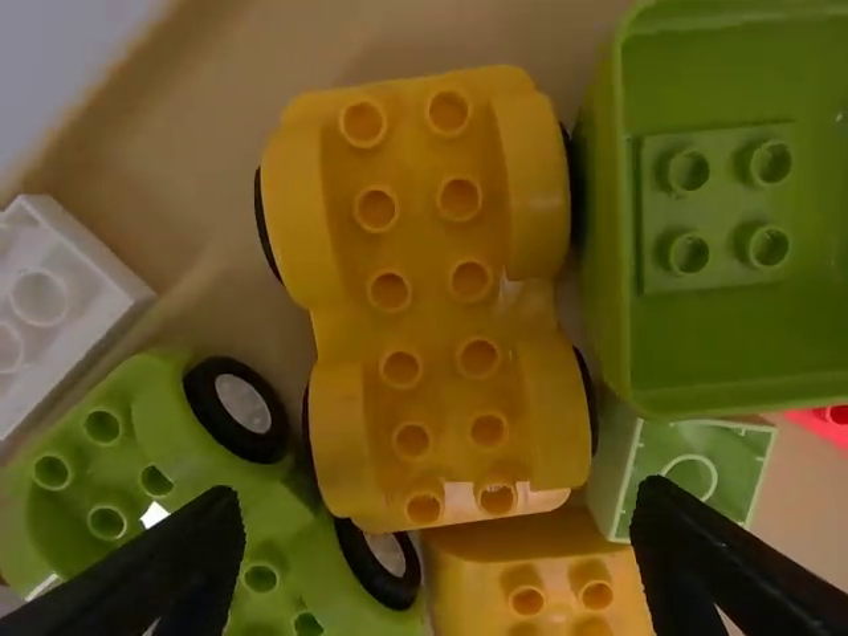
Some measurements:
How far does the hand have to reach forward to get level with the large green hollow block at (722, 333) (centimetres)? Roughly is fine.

Close to 2 cm.

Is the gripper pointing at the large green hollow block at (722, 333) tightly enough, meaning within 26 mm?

no

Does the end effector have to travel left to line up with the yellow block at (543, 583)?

no

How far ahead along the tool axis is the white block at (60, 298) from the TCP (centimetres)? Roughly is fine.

The white block at (60, 298) is 4 cm ahead.

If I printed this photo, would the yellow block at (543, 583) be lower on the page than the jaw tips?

Yes.

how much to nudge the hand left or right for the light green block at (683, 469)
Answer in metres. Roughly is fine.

It comes to 0.06 m to the right.

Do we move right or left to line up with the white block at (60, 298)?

Left.

